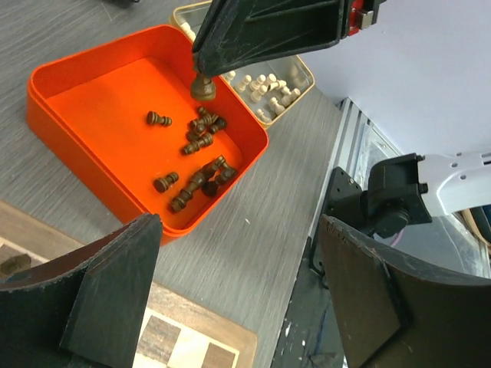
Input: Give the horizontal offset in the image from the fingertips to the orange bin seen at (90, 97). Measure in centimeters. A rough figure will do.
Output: 16 centimeters left
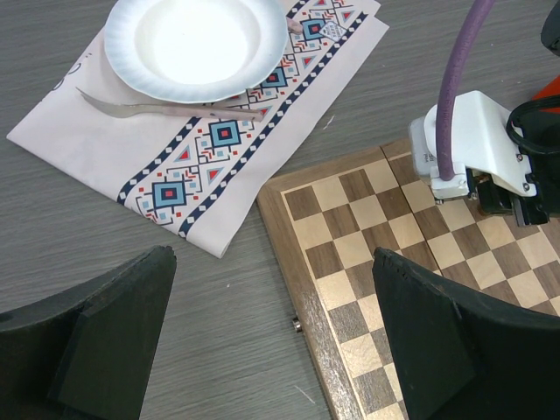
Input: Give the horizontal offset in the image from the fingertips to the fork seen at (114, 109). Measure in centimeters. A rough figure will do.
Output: 19 centimeters left
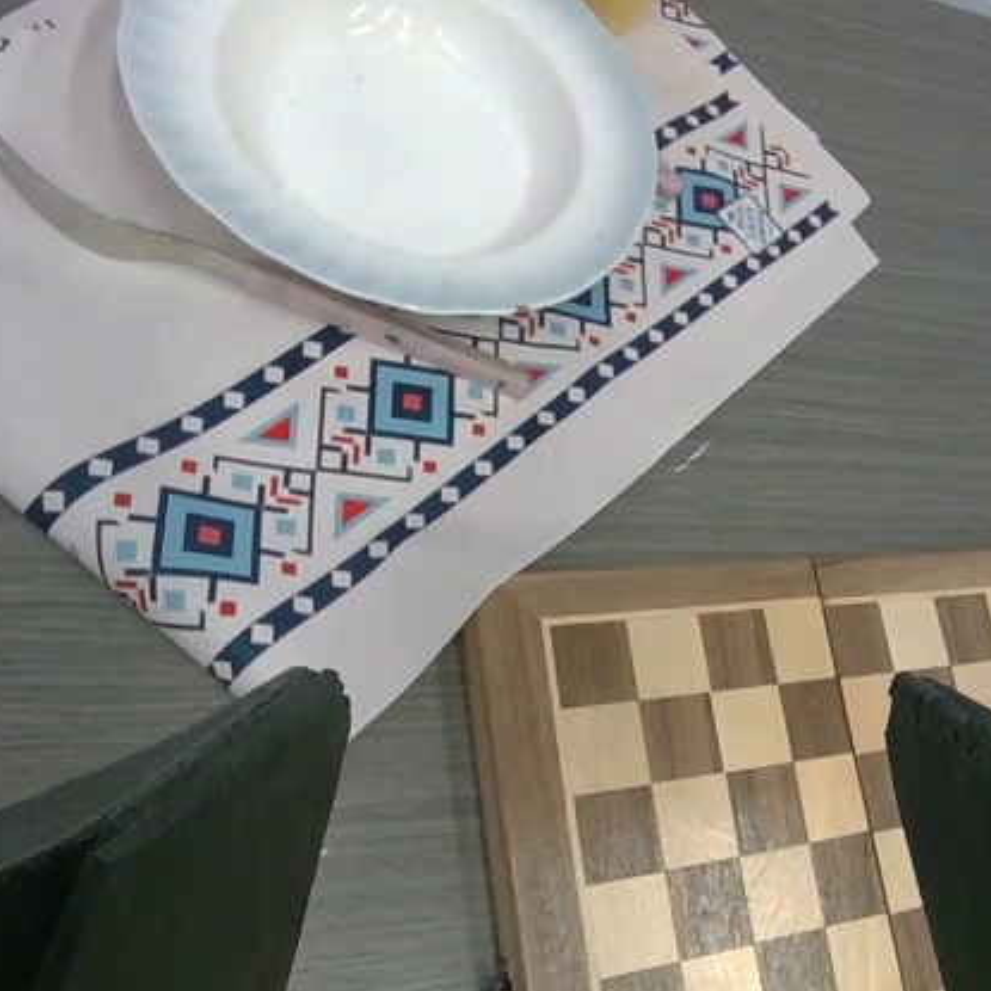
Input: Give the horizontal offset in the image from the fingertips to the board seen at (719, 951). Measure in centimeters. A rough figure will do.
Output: 3 centimeters right
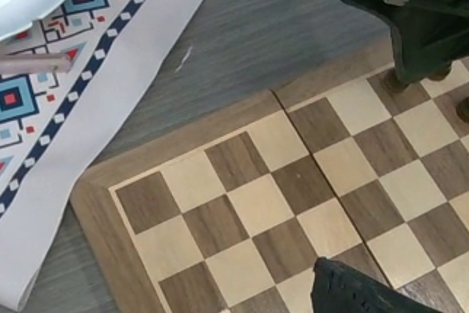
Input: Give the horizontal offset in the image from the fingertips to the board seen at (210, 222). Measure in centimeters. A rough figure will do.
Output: 3 centimeters right
